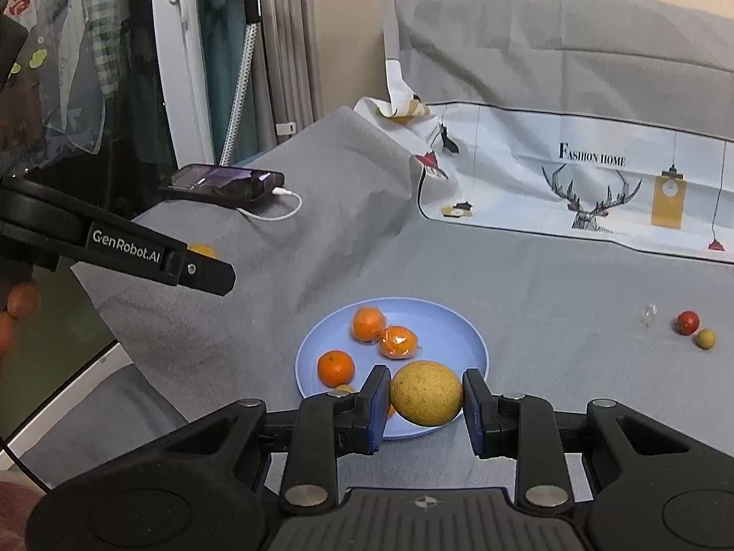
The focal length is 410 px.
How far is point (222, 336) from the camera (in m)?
0.36
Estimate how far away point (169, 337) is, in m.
0.31
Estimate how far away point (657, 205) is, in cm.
65.9
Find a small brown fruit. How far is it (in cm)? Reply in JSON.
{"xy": [705, 338], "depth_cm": 42.4}
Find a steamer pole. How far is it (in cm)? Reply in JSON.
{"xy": [239, 88], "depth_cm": 74.1}
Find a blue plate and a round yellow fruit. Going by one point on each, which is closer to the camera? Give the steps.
Blue plate: pixel (459, 330), depth ≈ 45.7 cm
Round yellow fruit: pixel (426, 393), depth ≈ 12.6 cm
Depths: 12.6 < 45.7
Answer: round yellow fruit
